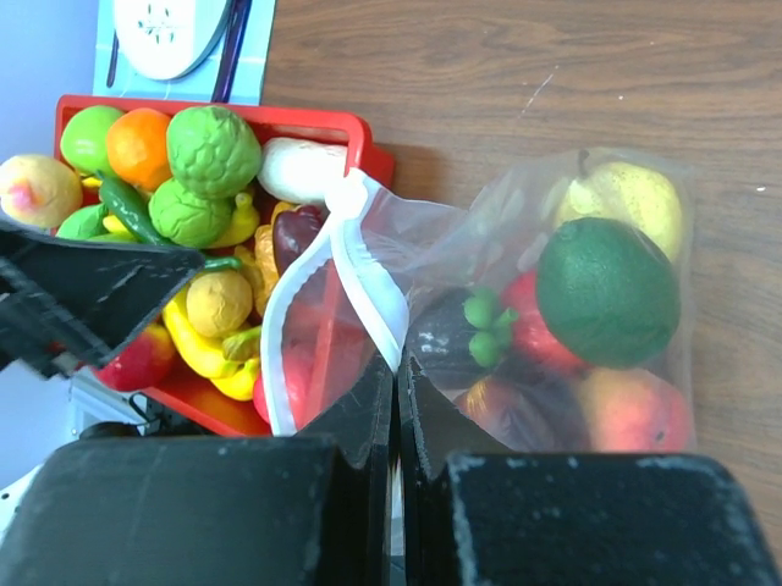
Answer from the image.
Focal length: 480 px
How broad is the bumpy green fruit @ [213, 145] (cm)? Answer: 7.0 centimetres
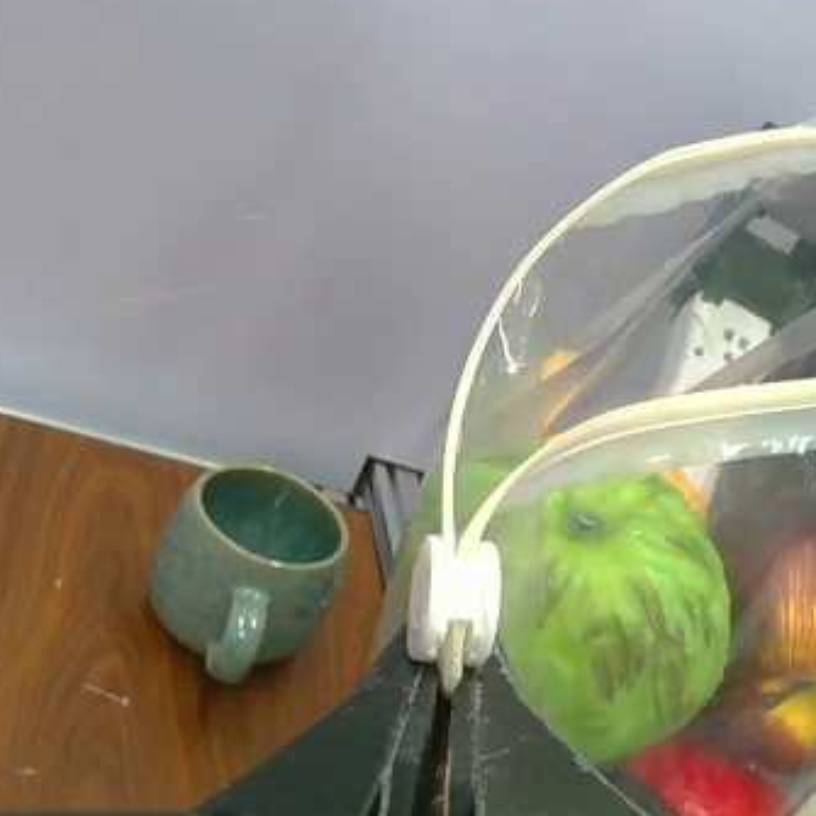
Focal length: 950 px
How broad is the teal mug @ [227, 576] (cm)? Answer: 11.9 centimetres
